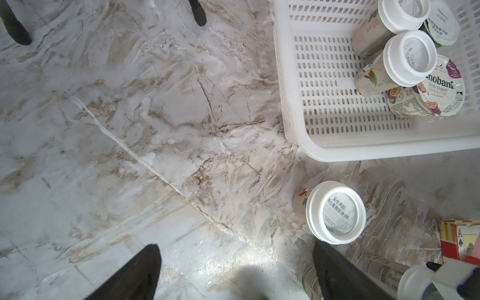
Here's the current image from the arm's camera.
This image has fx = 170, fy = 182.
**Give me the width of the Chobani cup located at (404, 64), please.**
6 cm

